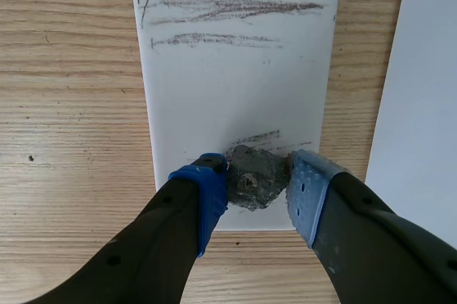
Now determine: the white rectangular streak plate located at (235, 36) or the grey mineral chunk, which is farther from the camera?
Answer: The grey mineral chunk
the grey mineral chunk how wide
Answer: 2.4 centimetres
